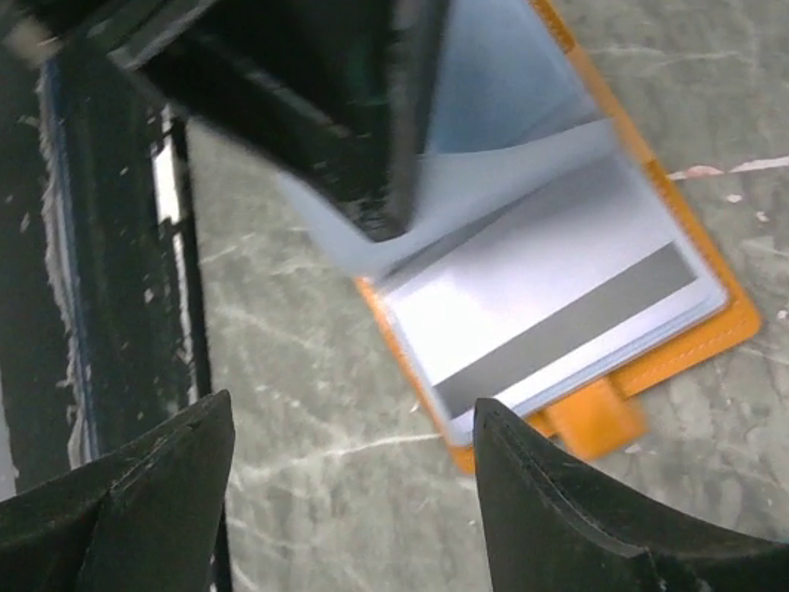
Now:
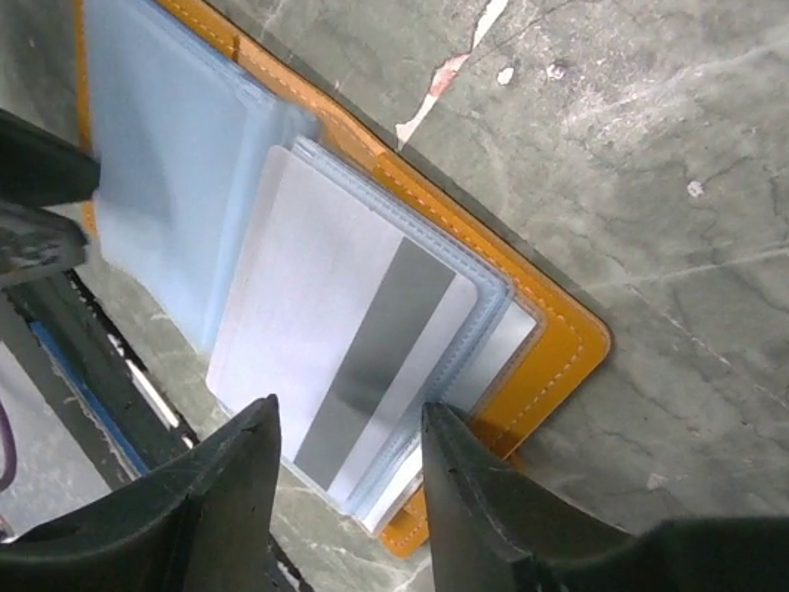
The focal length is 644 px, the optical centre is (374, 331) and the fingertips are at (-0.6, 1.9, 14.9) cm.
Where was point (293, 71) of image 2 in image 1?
[603, 89]
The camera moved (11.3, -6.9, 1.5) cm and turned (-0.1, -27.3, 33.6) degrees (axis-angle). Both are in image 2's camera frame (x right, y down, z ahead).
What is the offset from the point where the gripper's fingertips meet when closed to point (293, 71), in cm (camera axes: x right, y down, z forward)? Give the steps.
In image 1: (603, 89)
Lens distortion: small
With the camera's turn undone = (603, 89) rotated by (0.1, 27.3, -33.6) degrees = (775, -191)
Shift in x = 775 − 293 = 482 px
Pixels from centre = 775 − 374 = 401 px
Depth = (focal length × move right − pixels from centre × move ahead) / shift = (644 × 11.3 − 401 × 1.5) / 482 = (7277.2 − 601.5) / 482 = 6675.7 / 482 = 13.8 cm
Right of the camera = (x − centre x) × depth / focal length = (293 − 374) × 13.8 / 644 = -1.7 cm
Down from the camera = (y − centre y) × depth / focal length = (71 − 331) × 13.8 / 644 = -5.6 cm
From the fingertips = (right, down, depth) − fingertips = (-1.7, -5.6, 13.8) − (-0.6, 1.9, 14.9) = (-1.1, -7.5, -1.1) cm
Between the fingers? no
